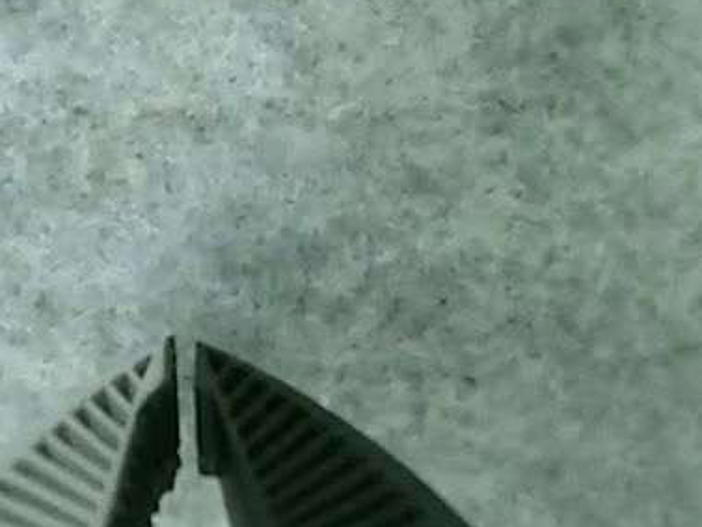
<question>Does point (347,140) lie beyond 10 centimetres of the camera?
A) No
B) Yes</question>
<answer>B</answer>
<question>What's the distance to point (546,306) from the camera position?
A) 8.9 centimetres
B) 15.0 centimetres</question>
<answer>B</answer>
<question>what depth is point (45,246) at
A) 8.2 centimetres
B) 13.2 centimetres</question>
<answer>B</answer>
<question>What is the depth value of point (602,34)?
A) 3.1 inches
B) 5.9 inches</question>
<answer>B</answer>
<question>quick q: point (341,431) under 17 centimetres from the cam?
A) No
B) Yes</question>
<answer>B</answer>
